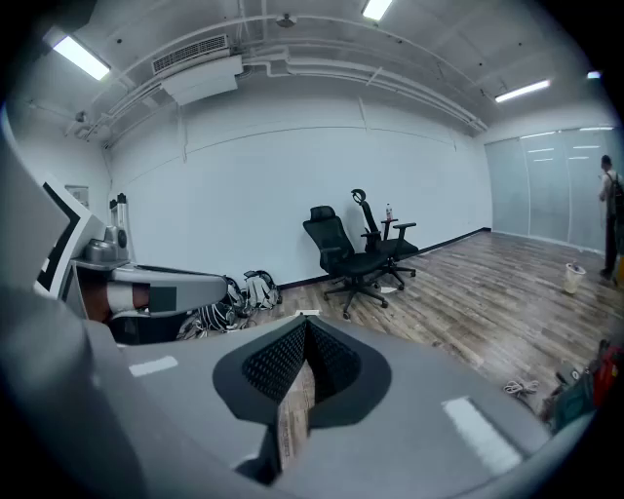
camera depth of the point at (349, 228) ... 2.09 m
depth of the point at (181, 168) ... 1.56 m
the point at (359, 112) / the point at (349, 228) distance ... 1.93 m
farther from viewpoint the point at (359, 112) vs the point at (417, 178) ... the point at (417, 178)
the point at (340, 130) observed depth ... 1.84 m
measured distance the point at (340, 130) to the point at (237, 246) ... 2.25 m
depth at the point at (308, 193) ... 1.93 m
